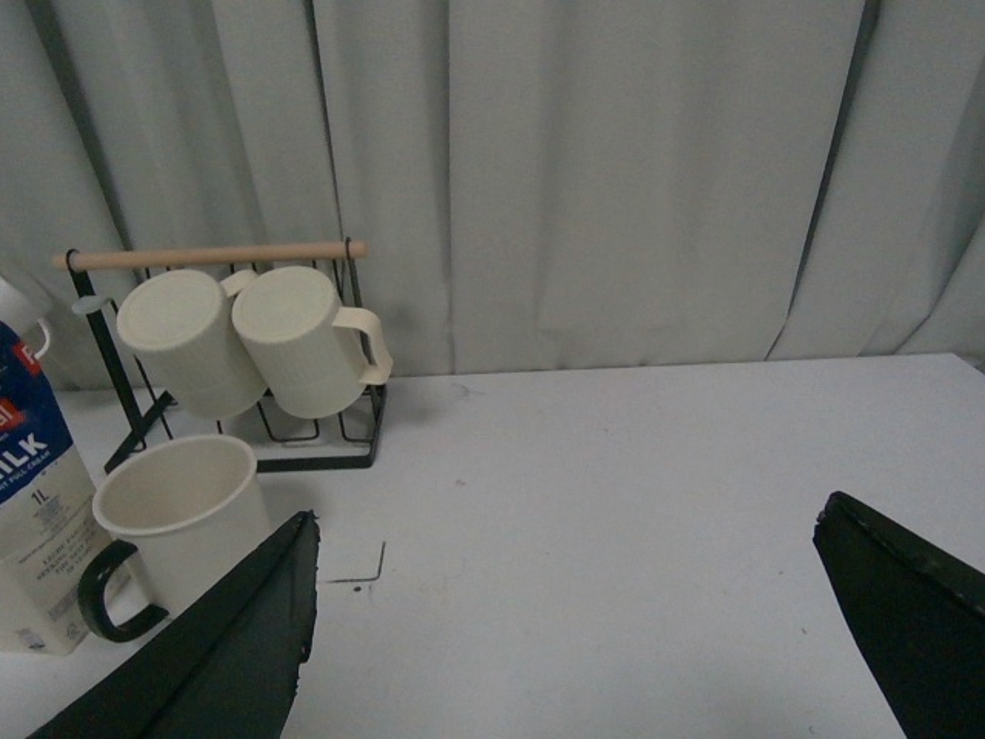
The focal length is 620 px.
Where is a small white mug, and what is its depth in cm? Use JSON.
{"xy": [173, 322], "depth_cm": 42.5}
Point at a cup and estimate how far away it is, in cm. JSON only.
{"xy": [193, 531], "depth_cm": 35.2}
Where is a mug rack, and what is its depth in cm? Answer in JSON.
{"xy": [340, 254], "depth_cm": 48.9}
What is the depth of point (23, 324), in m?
0.506
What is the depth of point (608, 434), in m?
0.567
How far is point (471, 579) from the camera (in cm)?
42.1
